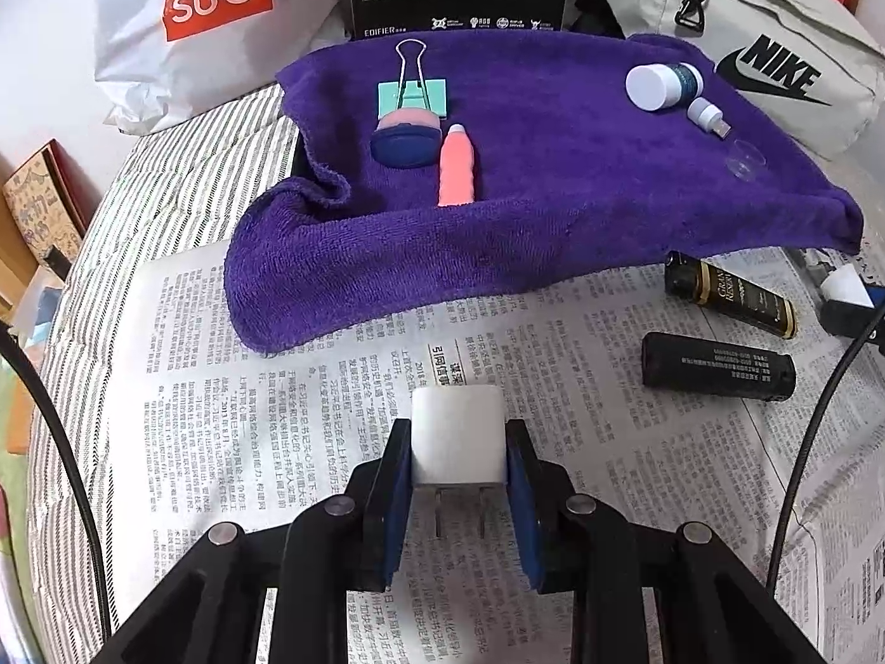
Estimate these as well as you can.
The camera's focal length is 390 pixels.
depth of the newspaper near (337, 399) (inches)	5
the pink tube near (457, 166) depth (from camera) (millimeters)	169
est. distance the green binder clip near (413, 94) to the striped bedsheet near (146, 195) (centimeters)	20
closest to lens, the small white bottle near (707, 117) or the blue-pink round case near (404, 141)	blue-pink round case
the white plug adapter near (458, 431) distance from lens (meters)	0.10
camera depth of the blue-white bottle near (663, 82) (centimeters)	21
